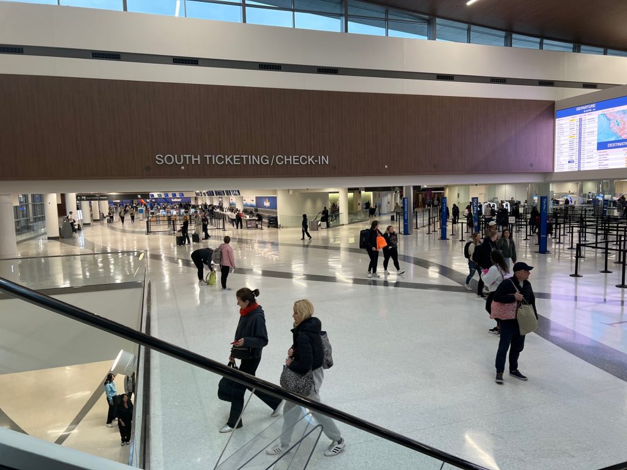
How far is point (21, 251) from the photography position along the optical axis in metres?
19.1

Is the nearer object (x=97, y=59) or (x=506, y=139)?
(x=97, y=59)

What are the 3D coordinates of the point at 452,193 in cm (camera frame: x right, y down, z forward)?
(1165, -347, 3581)

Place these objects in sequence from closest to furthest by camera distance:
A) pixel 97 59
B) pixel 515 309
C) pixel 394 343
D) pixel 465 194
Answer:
pixel 515 309
pixel 394 343
pixel 97 59
pixel 465 194

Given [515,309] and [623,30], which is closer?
[515,309]

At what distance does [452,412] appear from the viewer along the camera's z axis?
174 inches

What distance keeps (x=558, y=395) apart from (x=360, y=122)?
43.0 feet

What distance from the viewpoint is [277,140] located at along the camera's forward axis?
1537cm

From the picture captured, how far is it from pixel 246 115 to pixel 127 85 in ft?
12.8

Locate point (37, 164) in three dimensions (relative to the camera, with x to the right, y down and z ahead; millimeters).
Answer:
(-8389, -2132, 12961)

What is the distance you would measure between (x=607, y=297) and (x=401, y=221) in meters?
21.7

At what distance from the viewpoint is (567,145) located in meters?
17.5

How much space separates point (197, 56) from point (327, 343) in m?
13.6

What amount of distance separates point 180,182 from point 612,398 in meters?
13.2

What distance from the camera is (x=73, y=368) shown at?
528 inches

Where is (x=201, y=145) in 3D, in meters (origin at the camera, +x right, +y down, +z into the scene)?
(-3.83, -3.04, 14.53)

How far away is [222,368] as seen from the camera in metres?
1.85

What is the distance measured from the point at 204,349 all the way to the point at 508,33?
20.2 m

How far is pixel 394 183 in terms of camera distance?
17.0 m

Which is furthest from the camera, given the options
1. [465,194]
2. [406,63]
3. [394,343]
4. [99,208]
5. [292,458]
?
[99,208]

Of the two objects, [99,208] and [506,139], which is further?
[99,208]

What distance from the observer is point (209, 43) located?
14836mm

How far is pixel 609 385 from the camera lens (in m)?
4.90
